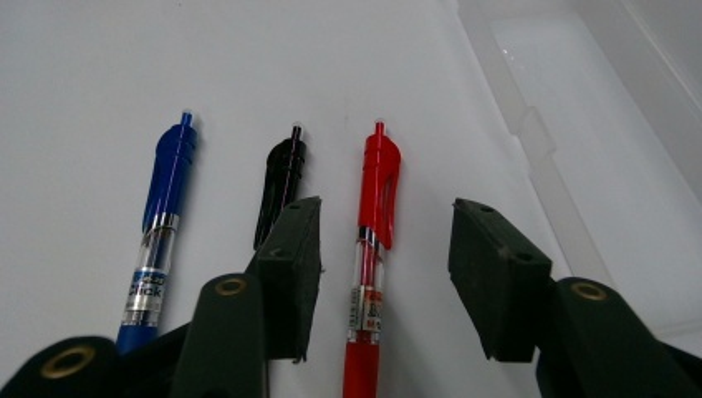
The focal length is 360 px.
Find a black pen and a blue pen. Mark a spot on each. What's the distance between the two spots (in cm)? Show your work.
Black pen: pixel (285, 156), depth ≈ 15.7 cm
Blue pen: pixel (179, 140), depth ≈ 16.0 cm
Gap in the image plane ≈ 4.9 cm
Depth gap = 16.0 - 15.7 = 0.3 cm
Total distance = √(gap in the image plane² + depth gap²) = √(4.9² + 0.3²) = 4.9 cm
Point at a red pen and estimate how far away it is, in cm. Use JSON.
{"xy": [381, 161], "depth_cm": 15.5}
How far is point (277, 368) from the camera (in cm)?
12.9
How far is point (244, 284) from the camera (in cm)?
6.9
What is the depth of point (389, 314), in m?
0.137
